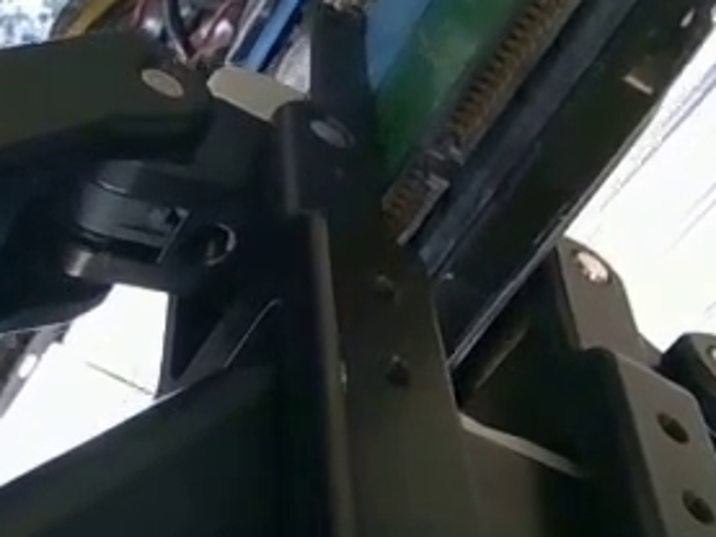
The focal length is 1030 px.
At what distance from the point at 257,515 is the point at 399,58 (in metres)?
0.077

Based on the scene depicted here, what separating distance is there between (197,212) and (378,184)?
0.020 m

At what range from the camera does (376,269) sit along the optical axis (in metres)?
0.097

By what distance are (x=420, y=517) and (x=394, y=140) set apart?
0.209 ft

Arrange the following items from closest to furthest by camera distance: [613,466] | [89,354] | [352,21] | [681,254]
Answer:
[613,466] < [352,21] < [89,354] < [681,254]

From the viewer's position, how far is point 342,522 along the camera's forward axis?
0.071m

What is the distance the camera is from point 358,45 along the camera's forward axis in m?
0.148

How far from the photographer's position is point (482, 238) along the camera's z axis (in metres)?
0.123

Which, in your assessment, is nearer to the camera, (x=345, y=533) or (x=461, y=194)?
(x=345, y=533)

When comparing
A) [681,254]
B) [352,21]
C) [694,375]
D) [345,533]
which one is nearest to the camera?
[345,533]

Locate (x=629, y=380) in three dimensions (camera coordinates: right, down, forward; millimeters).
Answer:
(27, 11, 102)

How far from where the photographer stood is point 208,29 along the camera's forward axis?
321mm

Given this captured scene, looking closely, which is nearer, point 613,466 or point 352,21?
point 613,466

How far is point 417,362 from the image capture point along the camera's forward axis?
3.48 inches

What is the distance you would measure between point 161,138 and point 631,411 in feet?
0.174

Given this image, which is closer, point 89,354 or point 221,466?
point 221,466

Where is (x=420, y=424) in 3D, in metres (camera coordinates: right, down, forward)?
(0.005, 0.012, 0.082)

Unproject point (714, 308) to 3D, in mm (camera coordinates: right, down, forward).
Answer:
(168, 18, 485)

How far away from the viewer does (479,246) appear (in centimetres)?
12.3

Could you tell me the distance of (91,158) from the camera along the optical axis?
0.325 feet

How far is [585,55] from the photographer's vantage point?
0.112m

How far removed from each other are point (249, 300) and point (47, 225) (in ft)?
0.071
